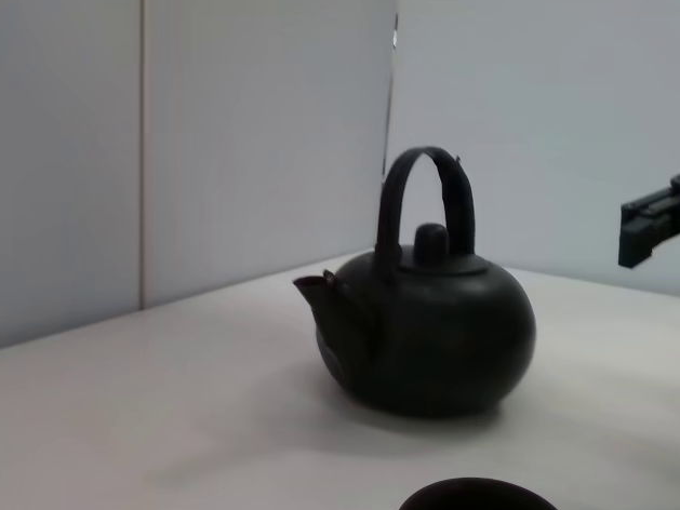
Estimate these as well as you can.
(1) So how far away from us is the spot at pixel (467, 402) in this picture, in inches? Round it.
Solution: 15
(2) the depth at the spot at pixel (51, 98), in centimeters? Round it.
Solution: 47
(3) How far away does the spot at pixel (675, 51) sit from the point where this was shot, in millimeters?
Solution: 690
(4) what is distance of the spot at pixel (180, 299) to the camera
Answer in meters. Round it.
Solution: 0.60
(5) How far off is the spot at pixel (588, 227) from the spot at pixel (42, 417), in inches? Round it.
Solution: 24
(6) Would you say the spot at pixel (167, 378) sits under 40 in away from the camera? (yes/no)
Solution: yes
